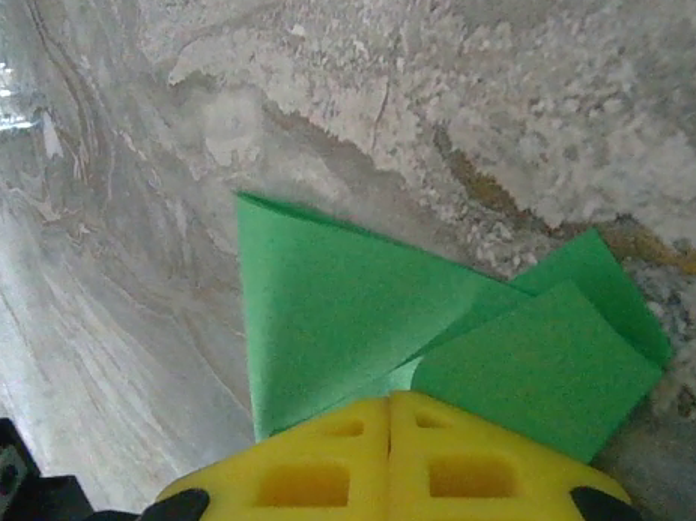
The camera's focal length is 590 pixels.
Would the tool's pointing direction hit within 4cm of the paper at (x=351, y=310)? (yes/no)
=> yes
